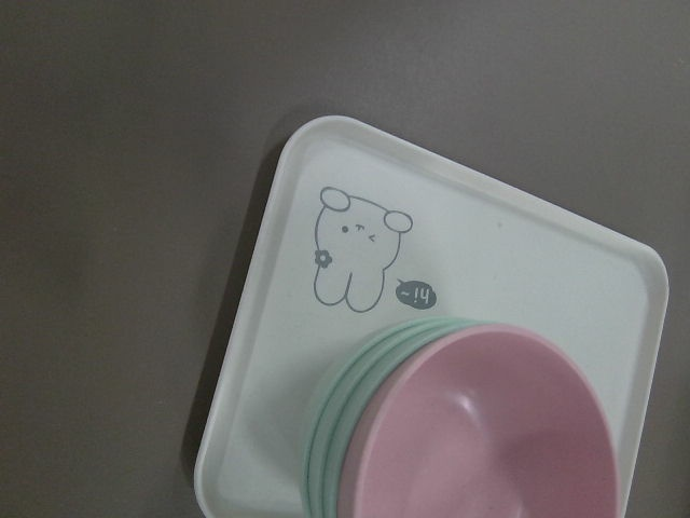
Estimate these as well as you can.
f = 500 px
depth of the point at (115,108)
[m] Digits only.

0.237

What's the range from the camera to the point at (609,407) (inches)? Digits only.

14.4

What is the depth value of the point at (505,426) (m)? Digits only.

0.262

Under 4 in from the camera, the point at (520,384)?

No

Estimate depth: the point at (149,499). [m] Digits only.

0.244

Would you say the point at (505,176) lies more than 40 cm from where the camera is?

No

